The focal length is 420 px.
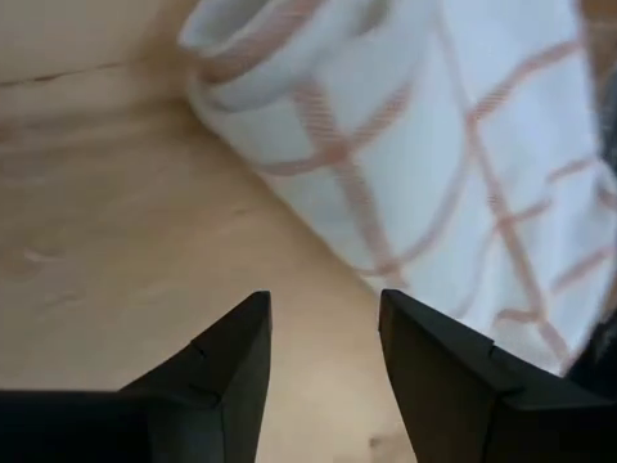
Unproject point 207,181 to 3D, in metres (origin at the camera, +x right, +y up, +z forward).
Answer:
(-0.030, 0.015, 0.121)

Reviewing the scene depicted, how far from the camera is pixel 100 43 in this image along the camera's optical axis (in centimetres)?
9.3

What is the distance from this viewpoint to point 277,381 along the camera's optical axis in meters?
0.163

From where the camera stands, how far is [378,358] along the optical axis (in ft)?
0.687

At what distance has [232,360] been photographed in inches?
2.57

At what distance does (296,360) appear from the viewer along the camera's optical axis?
0.168m

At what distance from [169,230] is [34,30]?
2.24 inches

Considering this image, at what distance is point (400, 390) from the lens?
89 mm

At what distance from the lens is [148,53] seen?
0.331 ft

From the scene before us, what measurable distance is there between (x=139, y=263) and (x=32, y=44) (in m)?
0.058

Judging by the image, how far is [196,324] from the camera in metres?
0.131

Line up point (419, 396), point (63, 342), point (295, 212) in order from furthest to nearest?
point (295, 212) > point (63, 342) > point (419, 396)

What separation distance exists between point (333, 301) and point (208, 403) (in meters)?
0.125

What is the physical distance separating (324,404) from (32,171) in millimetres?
152

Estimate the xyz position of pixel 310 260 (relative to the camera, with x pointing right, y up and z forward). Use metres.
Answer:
(0.000, -0.011, 0.159)

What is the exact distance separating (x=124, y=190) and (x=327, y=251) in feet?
0.273

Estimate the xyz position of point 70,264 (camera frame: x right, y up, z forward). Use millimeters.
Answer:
(-60, -8, 100)

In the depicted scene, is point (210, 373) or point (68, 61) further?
point (68, 61)

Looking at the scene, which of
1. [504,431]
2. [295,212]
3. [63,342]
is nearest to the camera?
[504,431]

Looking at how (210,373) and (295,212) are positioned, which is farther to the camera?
(295,212)

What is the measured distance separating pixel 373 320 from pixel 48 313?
139 millimetres

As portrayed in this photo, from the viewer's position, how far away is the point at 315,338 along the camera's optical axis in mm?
173

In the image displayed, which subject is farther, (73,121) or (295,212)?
(295,212)
